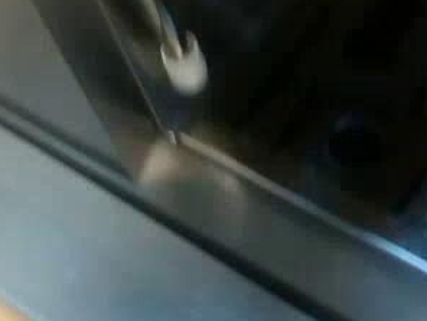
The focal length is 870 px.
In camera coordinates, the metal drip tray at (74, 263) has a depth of 0.297 meters.
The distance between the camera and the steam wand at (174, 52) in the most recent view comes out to 0.286 meters.
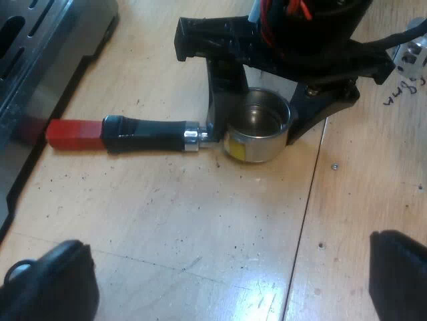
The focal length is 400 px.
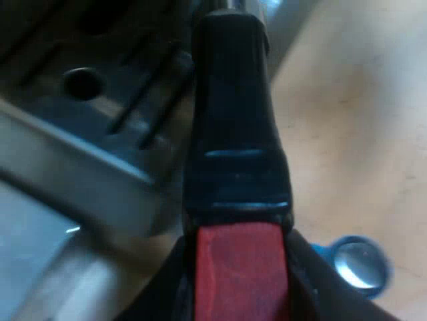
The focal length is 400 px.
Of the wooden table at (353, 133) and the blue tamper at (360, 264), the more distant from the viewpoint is the wooden table.
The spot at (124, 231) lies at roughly 0.173 meters from the camera.
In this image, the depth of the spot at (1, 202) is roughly 0.171 meters.
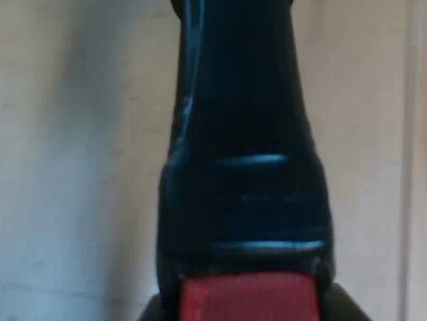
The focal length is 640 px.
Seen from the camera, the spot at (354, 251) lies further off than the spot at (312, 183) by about 0.165 meters.
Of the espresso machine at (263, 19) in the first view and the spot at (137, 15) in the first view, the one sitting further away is the espresso machine at (263, 19) in the first view.
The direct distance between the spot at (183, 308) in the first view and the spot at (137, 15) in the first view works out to 0.093 meters.
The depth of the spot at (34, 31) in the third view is 0.209 meters.
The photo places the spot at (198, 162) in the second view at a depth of 0.354 meters.
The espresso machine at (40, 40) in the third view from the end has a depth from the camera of 0.352 meters.
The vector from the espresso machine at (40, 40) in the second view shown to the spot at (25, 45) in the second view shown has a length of 0.014 meters.
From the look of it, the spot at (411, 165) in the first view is 0.290 meters from the camera.
